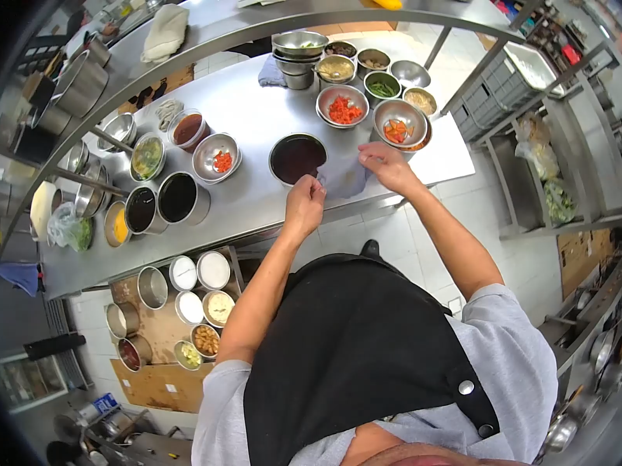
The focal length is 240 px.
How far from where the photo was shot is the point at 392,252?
1.535 meters

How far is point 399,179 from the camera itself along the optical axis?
41.9cm

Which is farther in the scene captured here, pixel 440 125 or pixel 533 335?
pixel 440 125

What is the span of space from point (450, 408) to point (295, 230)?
37.9 cm

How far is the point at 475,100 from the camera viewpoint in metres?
1.211

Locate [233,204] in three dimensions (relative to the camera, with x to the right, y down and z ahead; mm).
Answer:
(-252, -94, 752)

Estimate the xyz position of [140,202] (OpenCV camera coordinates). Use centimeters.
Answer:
(-57.3, -10.0, 64.8)

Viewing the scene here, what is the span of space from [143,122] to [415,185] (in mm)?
1050

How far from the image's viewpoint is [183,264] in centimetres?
73.6

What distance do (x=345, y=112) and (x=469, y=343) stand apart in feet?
2.325

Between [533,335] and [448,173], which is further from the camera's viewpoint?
[448,173]

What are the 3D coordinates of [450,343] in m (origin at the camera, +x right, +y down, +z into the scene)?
(0.147, 0.118, 0.204)

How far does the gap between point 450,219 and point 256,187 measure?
559 millimetres

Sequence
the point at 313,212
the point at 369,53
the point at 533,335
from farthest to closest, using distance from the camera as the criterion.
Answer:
the point at 369,53 > the point at 313,212 > the point at 533,335

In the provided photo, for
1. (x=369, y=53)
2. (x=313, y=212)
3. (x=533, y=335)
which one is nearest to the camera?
(x=533, y=335)

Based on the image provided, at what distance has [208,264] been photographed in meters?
0.726

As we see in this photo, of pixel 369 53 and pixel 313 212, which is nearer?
pixel 313 212

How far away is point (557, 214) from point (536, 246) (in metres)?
0.712

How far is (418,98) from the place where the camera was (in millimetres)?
649

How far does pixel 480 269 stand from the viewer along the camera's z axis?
1.143 feet

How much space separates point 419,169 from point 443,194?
110.6 centimetres

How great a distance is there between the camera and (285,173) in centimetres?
77.6

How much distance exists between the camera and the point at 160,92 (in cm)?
181.8
